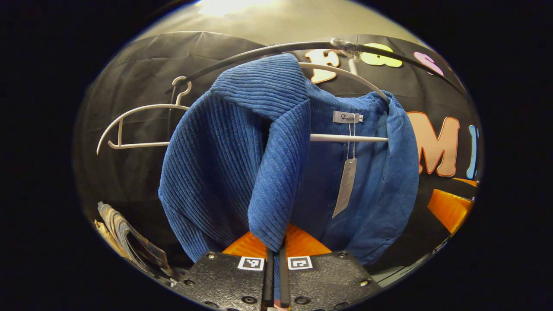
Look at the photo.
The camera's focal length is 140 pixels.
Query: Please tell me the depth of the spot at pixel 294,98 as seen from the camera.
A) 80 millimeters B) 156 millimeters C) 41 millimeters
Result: A
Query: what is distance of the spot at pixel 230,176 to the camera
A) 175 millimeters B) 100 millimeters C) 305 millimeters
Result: B
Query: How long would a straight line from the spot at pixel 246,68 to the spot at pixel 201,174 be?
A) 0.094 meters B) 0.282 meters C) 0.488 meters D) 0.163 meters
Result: A
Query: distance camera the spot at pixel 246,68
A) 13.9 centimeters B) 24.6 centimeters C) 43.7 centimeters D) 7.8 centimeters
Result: D
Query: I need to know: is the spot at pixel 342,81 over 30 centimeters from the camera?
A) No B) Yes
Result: B
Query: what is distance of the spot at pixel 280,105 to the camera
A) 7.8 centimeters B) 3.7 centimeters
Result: A
